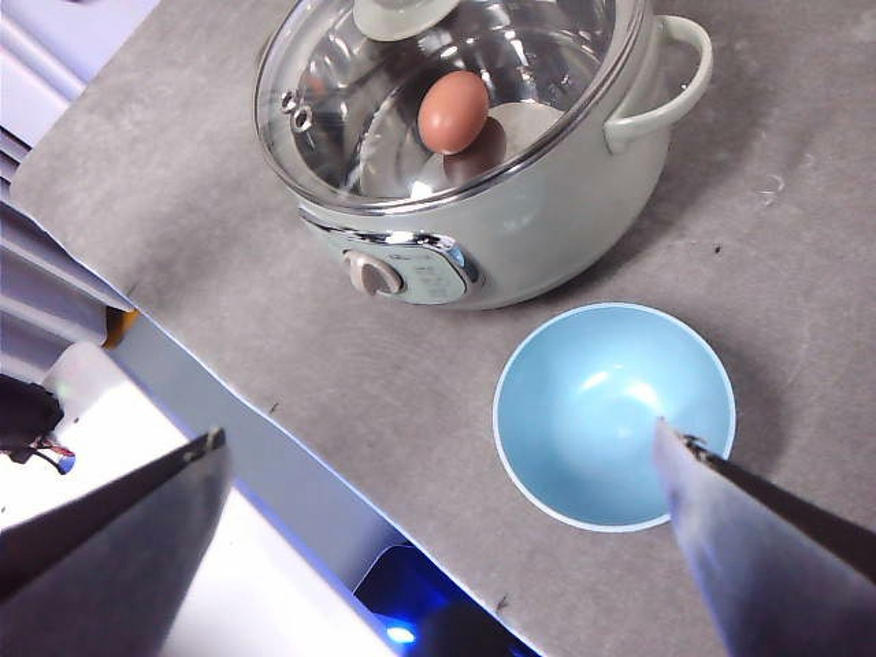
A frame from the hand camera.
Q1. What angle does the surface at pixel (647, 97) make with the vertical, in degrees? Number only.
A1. 17

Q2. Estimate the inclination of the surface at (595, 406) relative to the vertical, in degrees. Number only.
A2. 79

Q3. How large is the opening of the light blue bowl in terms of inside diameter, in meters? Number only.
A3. 0.11

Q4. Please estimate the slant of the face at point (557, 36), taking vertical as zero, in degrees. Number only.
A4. 21

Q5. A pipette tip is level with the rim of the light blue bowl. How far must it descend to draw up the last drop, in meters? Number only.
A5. 0.05

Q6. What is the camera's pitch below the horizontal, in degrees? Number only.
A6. 57

